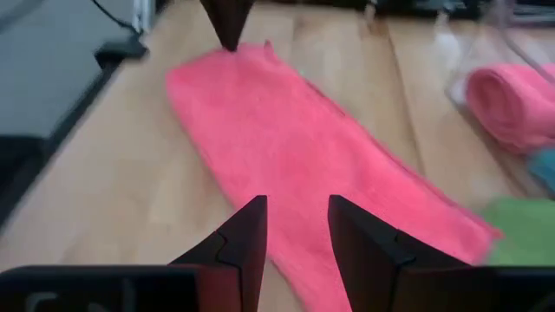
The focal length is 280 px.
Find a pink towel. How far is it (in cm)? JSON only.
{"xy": [509, 94], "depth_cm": 25.2}
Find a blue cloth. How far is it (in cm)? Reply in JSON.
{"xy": [542, 159], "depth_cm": 24.1}
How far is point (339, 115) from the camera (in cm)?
28.6
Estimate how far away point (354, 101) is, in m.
0.310
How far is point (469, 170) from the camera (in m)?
0.259
